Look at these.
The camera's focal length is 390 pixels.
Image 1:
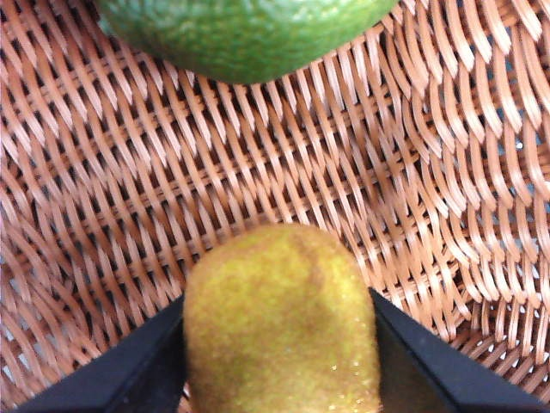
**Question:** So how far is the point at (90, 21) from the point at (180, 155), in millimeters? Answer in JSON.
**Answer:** {"answer_mm": 50}

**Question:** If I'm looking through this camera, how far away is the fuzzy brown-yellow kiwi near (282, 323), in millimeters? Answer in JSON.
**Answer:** {"answer_mm": 88}

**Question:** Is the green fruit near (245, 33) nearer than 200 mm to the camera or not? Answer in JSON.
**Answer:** {"answer": true}

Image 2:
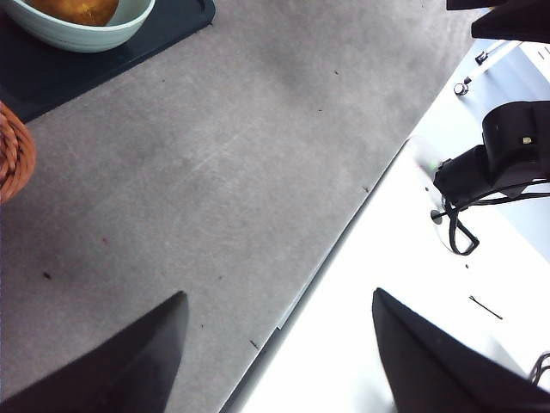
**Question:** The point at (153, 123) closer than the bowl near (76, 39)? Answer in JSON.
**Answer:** {"answer": false}

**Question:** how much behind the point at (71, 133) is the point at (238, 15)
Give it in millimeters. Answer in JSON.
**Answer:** {"answer_mm": 143}

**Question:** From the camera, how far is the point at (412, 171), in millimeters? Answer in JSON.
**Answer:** {"answer_mm": 499}

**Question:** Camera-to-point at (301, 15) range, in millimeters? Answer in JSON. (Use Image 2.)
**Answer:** {"answer_mm": 506}

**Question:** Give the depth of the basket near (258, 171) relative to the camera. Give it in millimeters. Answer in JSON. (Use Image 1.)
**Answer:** {"answer_mm": 136}

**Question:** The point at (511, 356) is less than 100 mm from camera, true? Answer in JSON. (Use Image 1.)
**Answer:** {"answer": false}

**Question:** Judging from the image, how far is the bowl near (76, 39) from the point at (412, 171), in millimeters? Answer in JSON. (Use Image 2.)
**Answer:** {"answer_mm": 389}

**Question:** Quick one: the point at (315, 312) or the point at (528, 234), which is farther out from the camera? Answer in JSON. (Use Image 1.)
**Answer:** {"answer": "point at (528, 234)"}

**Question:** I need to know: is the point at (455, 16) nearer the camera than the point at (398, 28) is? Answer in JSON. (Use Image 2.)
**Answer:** {"answer": false}

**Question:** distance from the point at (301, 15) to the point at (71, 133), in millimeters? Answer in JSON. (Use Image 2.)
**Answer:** {"answer_mm": 335}

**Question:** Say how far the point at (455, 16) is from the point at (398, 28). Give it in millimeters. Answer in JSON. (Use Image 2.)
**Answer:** {"answer_mm": 205}

